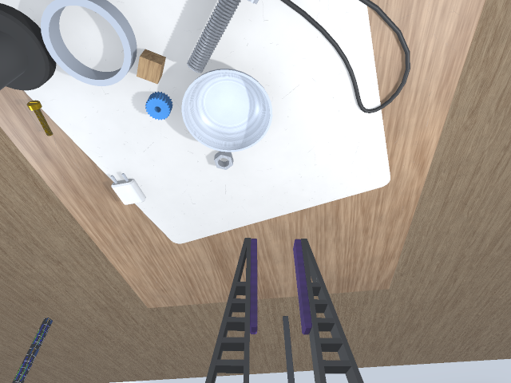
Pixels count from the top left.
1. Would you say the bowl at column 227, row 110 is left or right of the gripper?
Left
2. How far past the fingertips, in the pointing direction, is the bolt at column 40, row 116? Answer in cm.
~28.6 cm
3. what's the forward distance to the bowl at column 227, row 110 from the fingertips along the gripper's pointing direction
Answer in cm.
~29.6 cm
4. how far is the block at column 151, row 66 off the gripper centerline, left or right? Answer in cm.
Left 12.6 cm
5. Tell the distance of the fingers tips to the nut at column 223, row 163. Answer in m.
~0.357 m
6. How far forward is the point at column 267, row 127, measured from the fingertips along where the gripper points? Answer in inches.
~10.6 in
